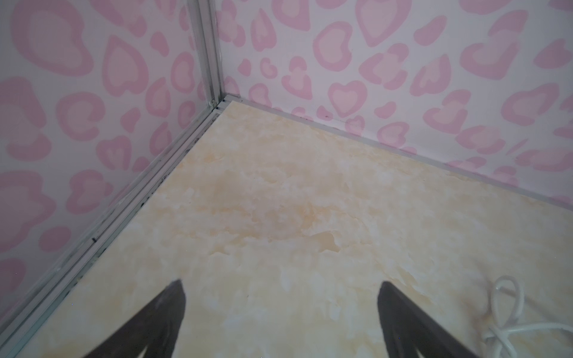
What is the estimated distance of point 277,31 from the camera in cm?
35.9

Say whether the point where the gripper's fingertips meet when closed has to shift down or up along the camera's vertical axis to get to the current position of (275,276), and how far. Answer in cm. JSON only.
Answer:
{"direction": "down", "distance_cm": 6.7}

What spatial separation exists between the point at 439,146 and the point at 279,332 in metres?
0.422

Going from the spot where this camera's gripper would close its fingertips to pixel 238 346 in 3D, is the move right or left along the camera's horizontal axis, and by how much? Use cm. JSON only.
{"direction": "left", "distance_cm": 4.5}

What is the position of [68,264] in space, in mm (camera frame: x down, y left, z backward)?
(108, 282, -267)

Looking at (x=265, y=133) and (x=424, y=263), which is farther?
(x=265, y=133)

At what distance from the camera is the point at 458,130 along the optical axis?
1.197 ft

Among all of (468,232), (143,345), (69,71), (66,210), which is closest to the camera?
(143,345)

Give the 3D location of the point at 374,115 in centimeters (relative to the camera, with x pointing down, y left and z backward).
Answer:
(-11.9, -19.3, -40.6)

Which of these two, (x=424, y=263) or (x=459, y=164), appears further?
(x=459, y=164)

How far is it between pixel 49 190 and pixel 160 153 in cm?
17.4

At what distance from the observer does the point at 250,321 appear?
0.749ft

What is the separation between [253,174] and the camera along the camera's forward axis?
0.345 meters

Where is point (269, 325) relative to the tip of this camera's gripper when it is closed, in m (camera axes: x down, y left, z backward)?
(0.106, 0.012, -0.132)

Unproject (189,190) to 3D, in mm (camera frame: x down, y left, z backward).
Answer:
(17, 143, -317)

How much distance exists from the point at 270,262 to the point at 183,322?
11.4 cm

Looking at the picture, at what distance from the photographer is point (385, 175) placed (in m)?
0.368

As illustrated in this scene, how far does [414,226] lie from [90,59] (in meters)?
0.513

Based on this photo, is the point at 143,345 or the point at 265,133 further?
the point at 265,133

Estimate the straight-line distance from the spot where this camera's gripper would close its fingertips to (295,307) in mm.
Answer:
173

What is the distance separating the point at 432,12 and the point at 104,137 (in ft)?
1.680

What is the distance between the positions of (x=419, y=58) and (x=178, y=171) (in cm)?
42.4

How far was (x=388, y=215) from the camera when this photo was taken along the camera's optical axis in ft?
1.051

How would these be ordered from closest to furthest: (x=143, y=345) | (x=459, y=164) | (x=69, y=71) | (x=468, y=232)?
(x=143, y=345), (x=69, y=71), (x=468, y=232), (x=459, y=164)

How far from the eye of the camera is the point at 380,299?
0.301ft

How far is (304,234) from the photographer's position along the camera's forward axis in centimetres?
29.1

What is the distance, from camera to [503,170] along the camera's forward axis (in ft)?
1.240
